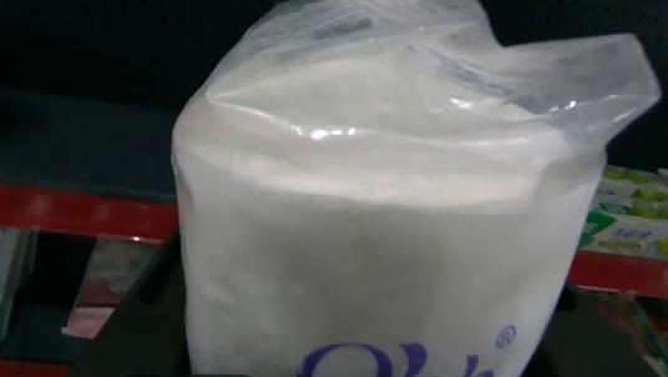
1. If you measured straight from point (71, 257) to point (598, 205) with a ruler, what would you get?
approx. 82.8 cm
2. Is point (598, 205) in excess of 90 cm from the lens? (yes/no)
no
3. what is distance of point (138, 214) to the camera
approx. 36.3 cm
4. Point (41, 145) from point (156, 79), distance?
approx. 16.3 cm
5. I want to know how far point (156, 79) is from the camera.
approx. 49.6 cm
